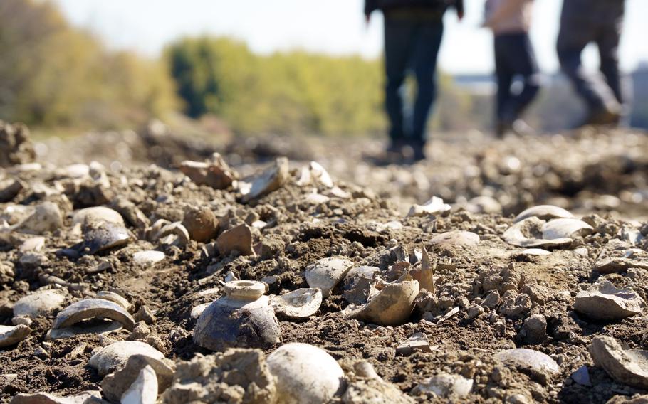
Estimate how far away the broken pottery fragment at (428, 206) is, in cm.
324.4
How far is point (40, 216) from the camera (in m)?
3.418
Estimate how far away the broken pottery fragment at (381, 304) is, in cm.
224.2
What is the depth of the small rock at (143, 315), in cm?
254.3
